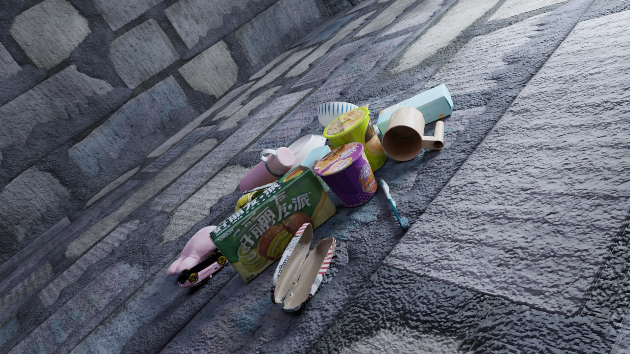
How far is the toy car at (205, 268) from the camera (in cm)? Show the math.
Edge pixels: (179, 285), (225, 257)
True size ≈ 11.9 cm
Size in the image = √((225 − 179)² + (285 − 257)²) = 54 px
Focal length ≈ 450 px
Distance from the camera = focal length × true size ÷ size in the image = 450 × 11.9 ÷ 54 = 99.2 cm
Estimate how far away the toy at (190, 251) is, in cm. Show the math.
Edge pixels: (167, 274), (216, 226)
True size ≈ 16.5 cm
Size in the image = √((216 − 167)² + (274 − 226)²) = 69 px
Distance from the camera = focal length × true size ÷ size in the image = 450 × 16.5 ÷ 69 = 107.6 cm
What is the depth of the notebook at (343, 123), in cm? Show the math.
Edge pixels: (323, 131), (366, 118)
True size ≈ 13.0 cm
Size in the image = √((366 − 323)² + (131 − 118)²) = 45 px
Distance from the camera = focal length × true size ÷ size in the image = 450 × 13.0 ÷ 45 = 130.0 cm
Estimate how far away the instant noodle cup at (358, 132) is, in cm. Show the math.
Edge pixels: (352, 109), (375, 171)
True size ≈ 14.6 cm
Size in the image = √((375 − 352)² + (171 − 109)²) = 66 px
Distance from the camera = focal length × true size ÷ size in the image = 450 × 14.6 ÷ 66 = 99.5 cm
